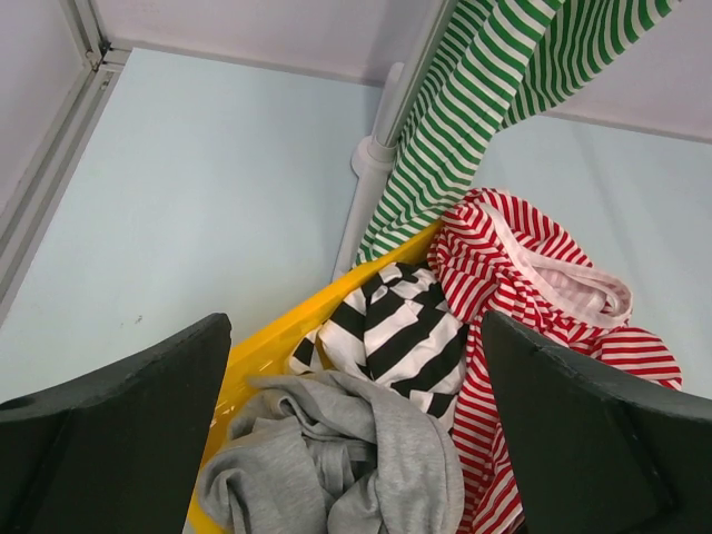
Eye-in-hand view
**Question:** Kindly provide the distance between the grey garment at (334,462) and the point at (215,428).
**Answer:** 0.098m

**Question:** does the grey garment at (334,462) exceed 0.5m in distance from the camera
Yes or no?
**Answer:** no

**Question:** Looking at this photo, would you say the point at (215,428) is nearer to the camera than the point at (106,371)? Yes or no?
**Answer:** no

